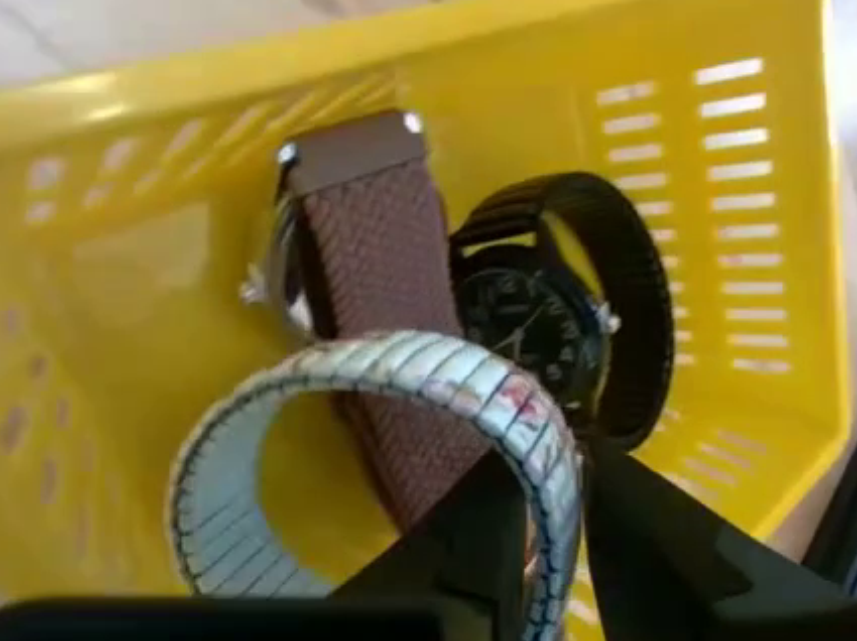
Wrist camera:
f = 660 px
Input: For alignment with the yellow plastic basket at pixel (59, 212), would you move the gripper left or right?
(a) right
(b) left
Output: b
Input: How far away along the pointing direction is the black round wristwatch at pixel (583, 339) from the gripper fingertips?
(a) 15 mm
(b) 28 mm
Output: b
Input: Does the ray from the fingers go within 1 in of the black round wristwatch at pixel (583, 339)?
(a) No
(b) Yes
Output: b
